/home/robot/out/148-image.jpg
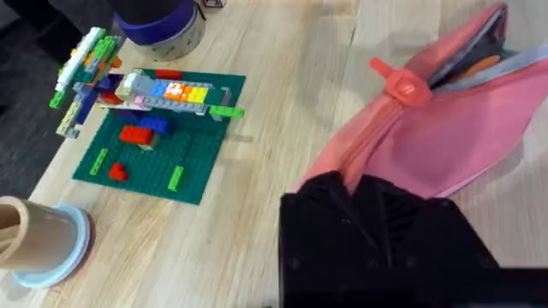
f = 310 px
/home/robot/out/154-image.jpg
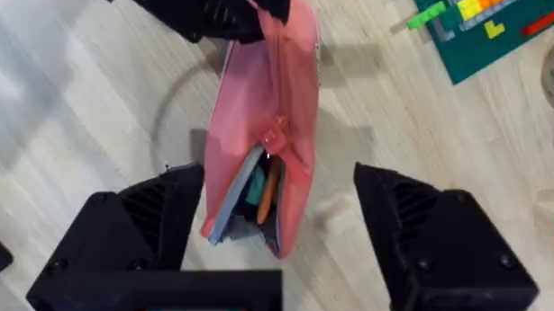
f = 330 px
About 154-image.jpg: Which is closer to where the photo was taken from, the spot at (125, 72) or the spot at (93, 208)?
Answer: The spot at (93, 208) is nearer the lens.
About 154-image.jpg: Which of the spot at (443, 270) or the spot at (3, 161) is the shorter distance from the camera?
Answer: The spot at (443, 270), I think.
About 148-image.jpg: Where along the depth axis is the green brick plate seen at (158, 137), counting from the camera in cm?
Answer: Estimated at 34.1 centimetres.
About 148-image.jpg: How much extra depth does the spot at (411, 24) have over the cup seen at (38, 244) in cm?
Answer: That's about 9.1 centimetres.
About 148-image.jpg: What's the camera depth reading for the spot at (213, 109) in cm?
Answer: Roughly 28.1 centimetres.
